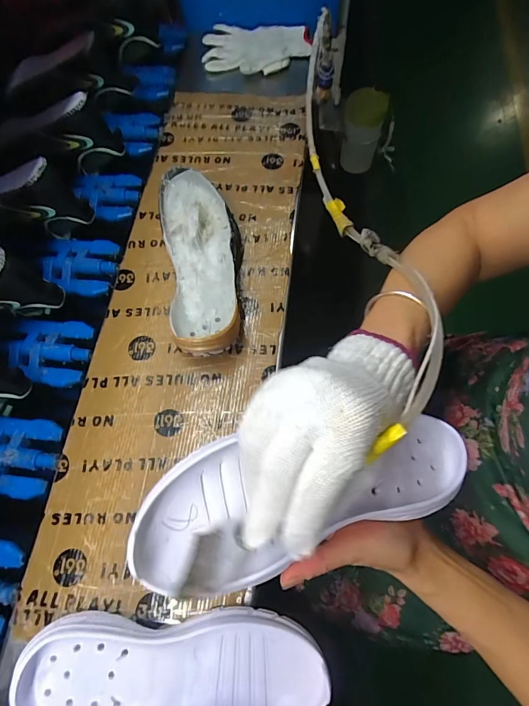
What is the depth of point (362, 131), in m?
0.685
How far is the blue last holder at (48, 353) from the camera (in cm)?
51.7
